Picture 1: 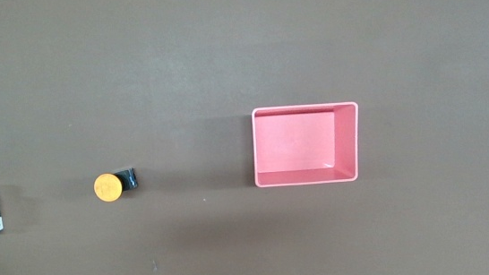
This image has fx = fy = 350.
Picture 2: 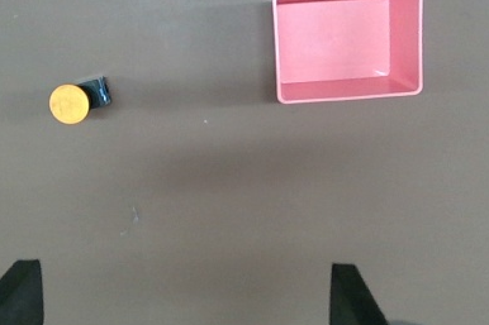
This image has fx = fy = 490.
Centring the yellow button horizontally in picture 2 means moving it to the right.
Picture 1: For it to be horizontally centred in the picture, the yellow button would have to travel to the right.
